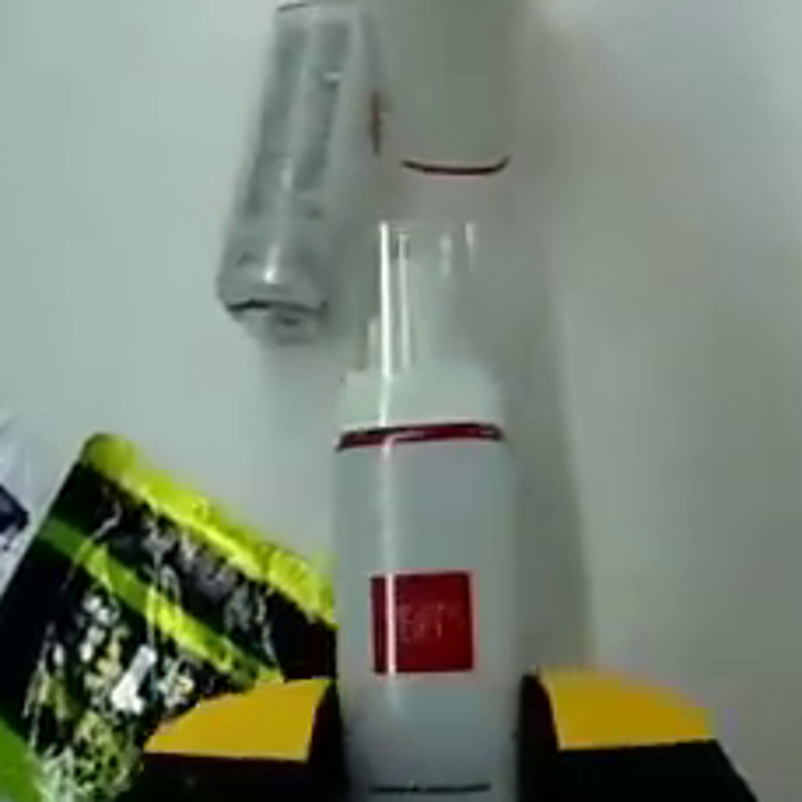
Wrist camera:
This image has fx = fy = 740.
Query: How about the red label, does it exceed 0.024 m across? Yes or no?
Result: no
